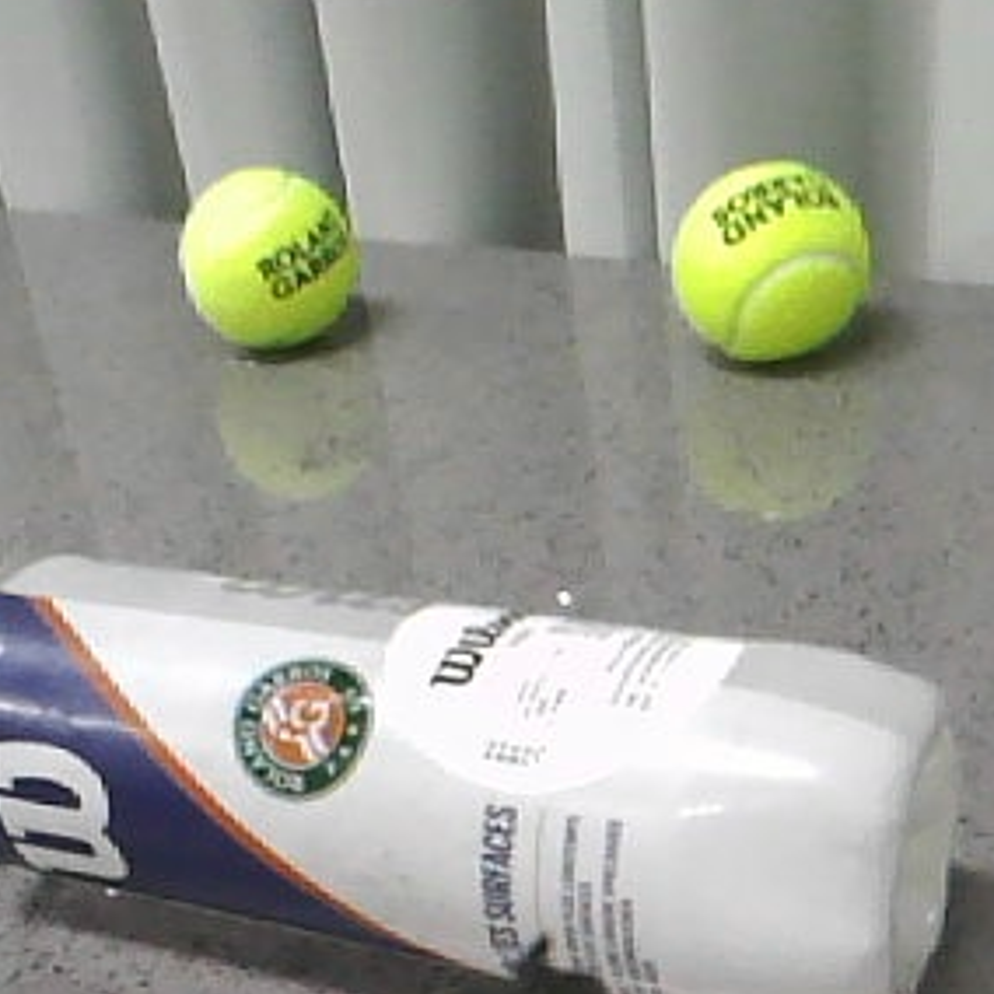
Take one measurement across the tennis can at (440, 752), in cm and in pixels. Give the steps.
Physical size ~ 6.9 cm
Endpoints: (412, 950), (461, 606)
Size in the image = sqrt((461 - 412)**2 + (950 - 606)**2) = 347 px
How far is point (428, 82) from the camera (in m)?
0.748
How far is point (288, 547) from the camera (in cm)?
54.3
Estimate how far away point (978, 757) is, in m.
0.406
